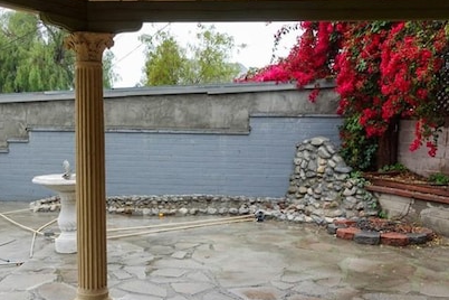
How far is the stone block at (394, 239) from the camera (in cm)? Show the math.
Edge pixels: (380, 239), (409, 239)
Physical size ≈ 33.4 cm
Size in the image = 409 − 380 = 29 px
Focal length ≈ 460 px
Distance = focal length × physical size / size in the image = 460 × 33.4 / 29 = 529.8 cm
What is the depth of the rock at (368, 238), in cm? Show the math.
Edge pixels: (354, 236), (380, 239)
Physical size ≈ 31.5 cm
Size in the image = √((380 − 354)² + (239 − 236)²) = 26 px
Distance = focal length × physical size / size in the image = 460 × 31.5 / 26 = 557.3 cm
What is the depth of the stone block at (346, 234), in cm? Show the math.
Edge pixels: (335, 230), (360, 232)
Physical size ≈ 30.8 cm
Size in the image = √((360 − 335)² + (232 − 230)²) = 25 px
Distance = focal length × physical size / size in the image = 460 × 30.8 / 25 = 566.7 cm
